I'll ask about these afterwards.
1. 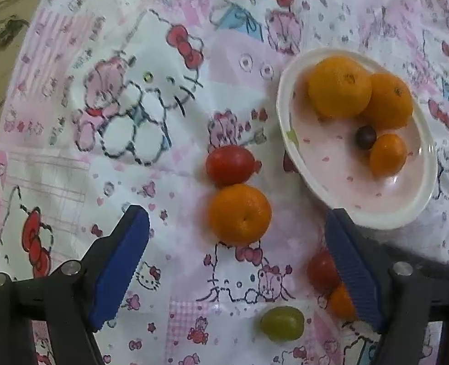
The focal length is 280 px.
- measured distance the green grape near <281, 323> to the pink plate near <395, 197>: 16.6 cm
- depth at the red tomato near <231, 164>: 20.3 cm
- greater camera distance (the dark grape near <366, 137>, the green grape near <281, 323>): The dark grape
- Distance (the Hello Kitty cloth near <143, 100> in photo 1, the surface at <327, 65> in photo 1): 16.3 cm
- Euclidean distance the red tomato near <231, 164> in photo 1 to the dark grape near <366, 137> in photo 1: 14.5 cm
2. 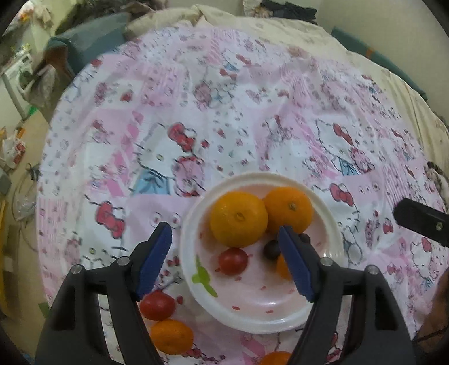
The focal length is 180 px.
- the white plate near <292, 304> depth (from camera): 15.7 cm
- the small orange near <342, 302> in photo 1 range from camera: 19.6 cm
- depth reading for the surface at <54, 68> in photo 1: 22.5 cm
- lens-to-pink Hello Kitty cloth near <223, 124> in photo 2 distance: 27.1 cm
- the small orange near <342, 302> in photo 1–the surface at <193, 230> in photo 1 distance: 13.0 cm
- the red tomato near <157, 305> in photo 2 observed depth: 13.5 cm
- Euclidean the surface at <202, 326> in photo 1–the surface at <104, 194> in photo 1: 11.6 cm
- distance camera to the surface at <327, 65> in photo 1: 22.6 cm
